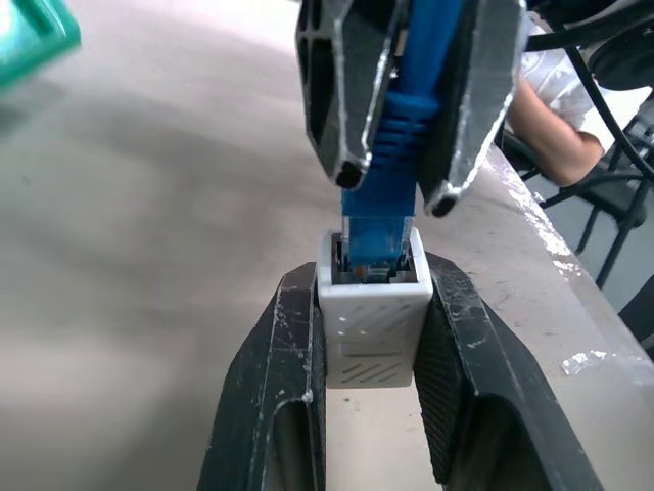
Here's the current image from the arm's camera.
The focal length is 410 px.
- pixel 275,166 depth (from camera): 17.5 centimetres
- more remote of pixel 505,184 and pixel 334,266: Pixel 505,184
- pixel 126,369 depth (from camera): 9.2 centimetres
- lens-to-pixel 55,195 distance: 12.2 centimetres
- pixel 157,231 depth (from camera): 12.5 centimetres
